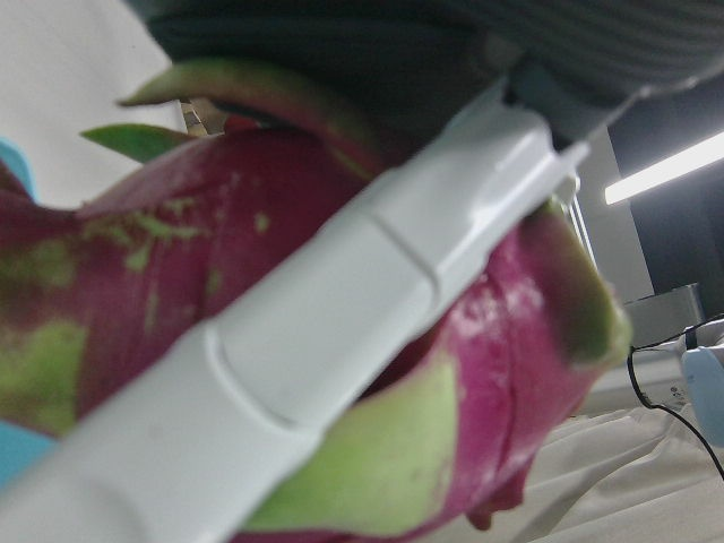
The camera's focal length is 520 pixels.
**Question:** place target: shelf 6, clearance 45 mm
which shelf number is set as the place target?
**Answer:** shelf 6

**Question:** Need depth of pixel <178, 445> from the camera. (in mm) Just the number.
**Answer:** 52

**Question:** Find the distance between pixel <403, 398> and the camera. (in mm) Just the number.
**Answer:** 74

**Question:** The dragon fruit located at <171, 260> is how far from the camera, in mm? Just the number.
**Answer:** 78

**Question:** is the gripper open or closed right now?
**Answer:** I can't tell for sure, since only one white finger is clearly visible and it's right up against the lens.

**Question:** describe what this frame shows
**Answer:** A wrist-camera close-up of a pink and green dragon fruit with a white segmented gripper finger across it, and a pale wrinkled cloth, a thin black cable and a bright strip light behind.

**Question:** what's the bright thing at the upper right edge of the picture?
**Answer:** It's a long, lit white tube light.

